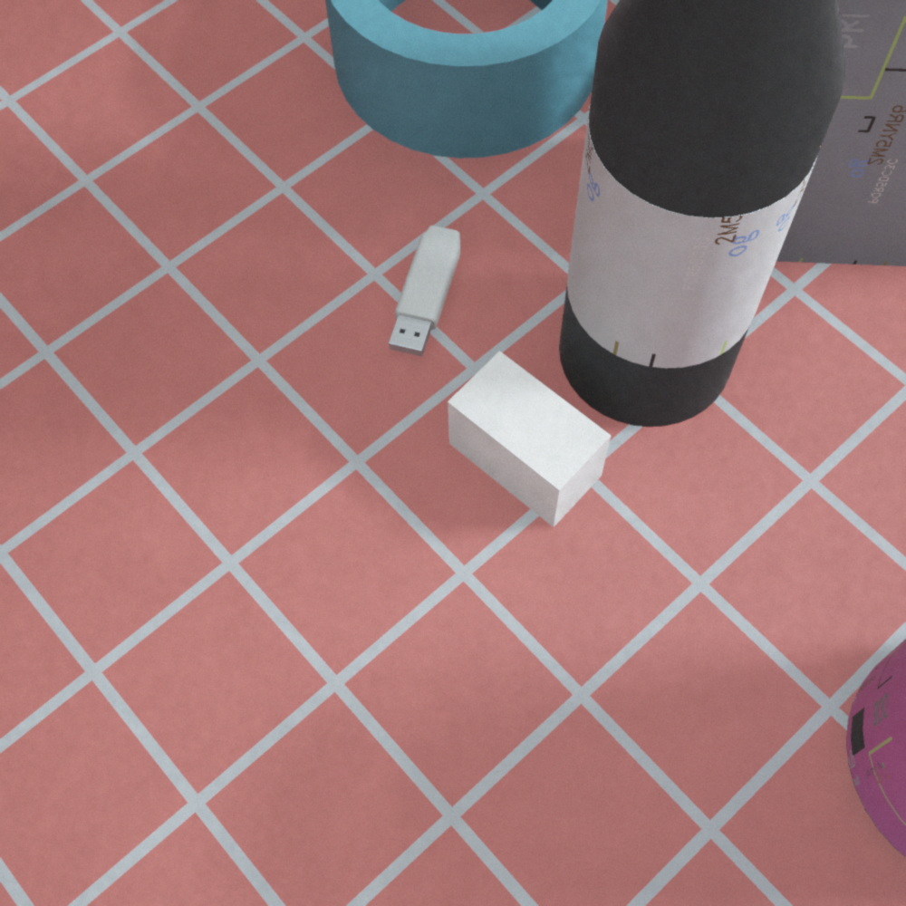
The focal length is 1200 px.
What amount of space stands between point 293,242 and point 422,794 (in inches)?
7.98

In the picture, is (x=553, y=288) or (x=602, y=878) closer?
(x=602, y=878)

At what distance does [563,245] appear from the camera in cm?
43.4

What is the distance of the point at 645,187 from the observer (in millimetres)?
296

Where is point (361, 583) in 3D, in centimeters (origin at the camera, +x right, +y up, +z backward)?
(-2.9, -4.1, -37.9)

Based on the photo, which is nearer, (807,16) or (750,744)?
(807,16)

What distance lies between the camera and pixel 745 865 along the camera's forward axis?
340 millimetres

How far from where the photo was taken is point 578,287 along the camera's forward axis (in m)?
0.361

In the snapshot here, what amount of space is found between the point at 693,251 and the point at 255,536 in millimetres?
167

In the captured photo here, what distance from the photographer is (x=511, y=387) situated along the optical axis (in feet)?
1.231

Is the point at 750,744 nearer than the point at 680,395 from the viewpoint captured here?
Yes

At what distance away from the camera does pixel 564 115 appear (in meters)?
0.453

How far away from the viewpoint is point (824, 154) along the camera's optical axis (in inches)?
14.81

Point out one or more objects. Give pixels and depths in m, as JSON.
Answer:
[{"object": "plug", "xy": [425, 290], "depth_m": 0.417}]

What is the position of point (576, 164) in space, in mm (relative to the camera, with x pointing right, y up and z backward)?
(47, 109, -450)

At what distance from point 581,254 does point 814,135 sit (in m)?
0.083

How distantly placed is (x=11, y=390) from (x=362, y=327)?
0.402ft

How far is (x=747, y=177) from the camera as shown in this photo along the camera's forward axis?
0.933 ft
